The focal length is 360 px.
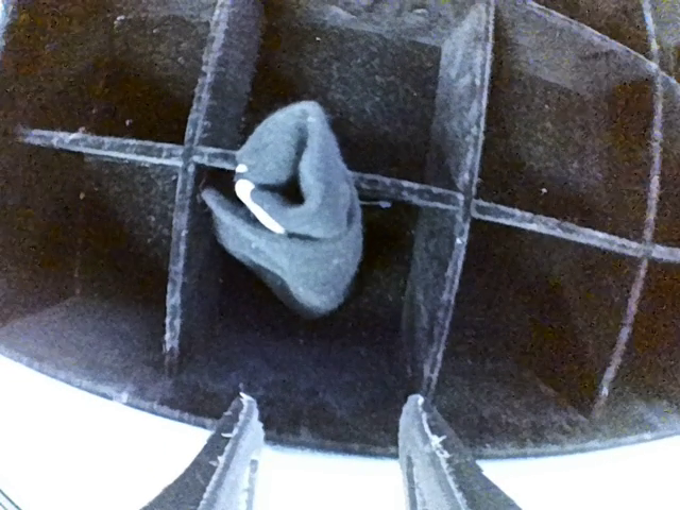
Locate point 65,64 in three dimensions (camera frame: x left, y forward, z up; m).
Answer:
(0.118, 0.117, 0.084)

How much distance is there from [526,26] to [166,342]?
17.6cm

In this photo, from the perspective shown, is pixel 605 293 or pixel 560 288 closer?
pixel 605 293

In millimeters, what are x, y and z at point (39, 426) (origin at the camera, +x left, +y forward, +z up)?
(203, 178, -120)

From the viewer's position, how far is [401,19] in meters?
0.129

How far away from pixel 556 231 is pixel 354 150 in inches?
3.50

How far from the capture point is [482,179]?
15.5 centimetres

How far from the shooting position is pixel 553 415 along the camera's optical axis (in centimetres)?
12.1

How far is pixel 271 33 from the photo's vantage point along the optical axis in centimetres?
14.5

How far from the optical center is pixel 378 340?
0.165 meters

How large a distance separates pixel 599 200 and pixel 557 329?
68mm

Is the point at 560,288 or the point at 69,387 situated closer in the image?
the point at 69,387

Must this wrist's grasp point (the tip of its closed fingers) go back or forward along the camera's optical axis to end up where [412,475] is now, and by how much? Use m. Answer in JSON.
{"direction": "back", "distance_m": 0.021}

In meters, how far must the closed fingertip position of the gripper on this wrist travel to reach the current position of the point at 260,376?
0.042

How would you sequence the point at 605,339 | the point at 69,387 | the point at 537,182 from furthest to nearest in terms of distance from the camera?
1. the point at 537,182
2. the point at 605,339
3. the point at 69,387

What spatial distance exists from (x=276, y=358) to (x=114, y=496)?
189 mm

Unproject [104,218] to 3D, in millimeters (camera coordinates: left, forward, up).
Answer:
(112, 157, 18)

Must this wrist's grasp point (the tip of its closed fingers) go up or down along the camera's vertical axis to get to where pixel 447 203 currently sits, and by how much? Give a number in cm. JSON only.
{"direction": "up", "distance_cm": 6.7}

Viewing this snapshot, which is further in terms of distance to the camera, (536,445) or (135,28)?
(135,28)

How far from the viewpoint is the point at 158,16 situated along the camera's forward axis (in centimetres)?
14.2

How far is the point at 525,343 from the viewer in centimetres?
16.6

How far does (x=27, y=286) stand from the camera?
0.122m

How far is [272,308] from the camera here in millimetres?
162

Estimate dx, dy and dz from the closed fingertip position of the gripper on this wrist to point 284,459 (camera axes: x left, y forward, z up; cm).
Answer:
(1.4, 0.0, -0.8)

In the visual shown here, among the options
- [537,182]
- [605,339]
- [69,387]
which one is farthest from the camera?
[537,182]

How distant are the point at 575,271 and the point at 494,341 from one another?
54 millimetres

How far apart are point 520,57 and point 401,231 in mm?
99
